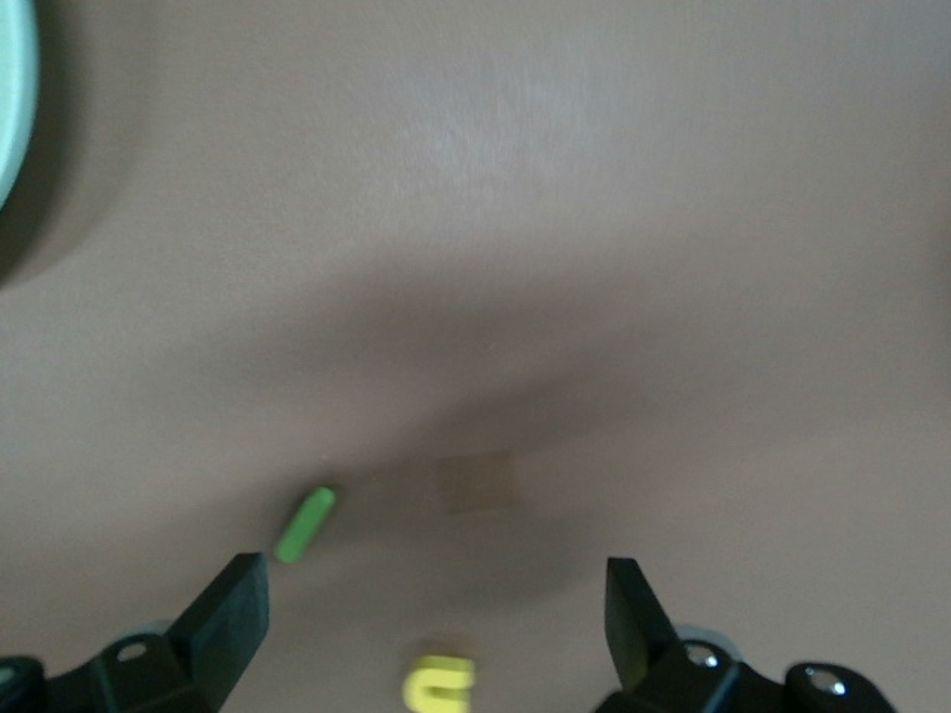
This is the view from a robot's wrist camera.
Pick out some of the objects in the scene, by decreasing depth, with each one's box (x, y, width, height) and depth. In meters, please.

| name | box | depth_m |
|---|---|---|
| yellow plastic letter | [403, 655, 71, 58] | 0.233 |
| green cylindrical stick | [273, 486, 63, 78] | 0.219 |

